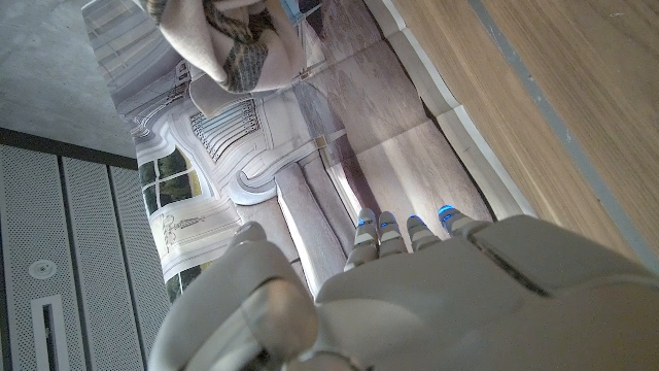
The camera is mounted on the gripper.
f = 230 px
Does this frame include the lifted scarf?

Yep

Compute the depth of the surface at (127, 300) in camera coordinates.

Roughly 1.105 m

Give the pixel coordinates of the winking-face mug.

Winking-face mug not found

Range to the surface at (459, 149)?

Roughly 0.423 m

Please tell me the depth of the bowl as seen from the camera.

Not in view

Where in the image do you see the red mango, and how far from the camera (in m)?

Not in this picture

